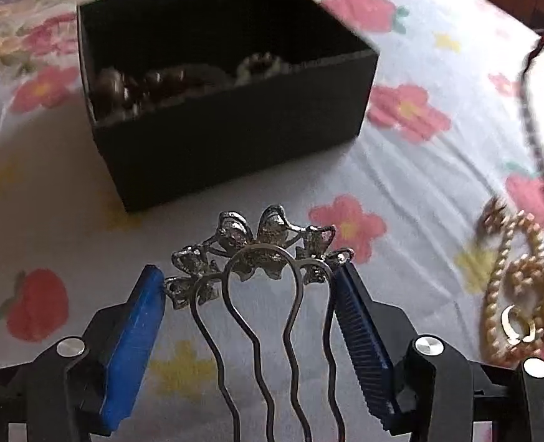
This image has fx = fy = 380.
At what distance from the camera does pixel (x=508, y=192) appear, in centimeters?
18.6

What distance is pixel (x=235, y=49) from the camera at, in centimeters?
24.1

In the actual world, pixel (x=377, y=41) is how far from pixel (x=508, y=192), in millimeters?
155

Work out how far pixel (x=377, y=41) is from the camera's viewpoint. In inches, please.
10.4

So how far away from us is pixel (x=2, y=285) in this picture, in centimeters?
14.5

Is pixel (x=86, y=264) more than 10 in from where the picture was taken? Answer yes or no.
No

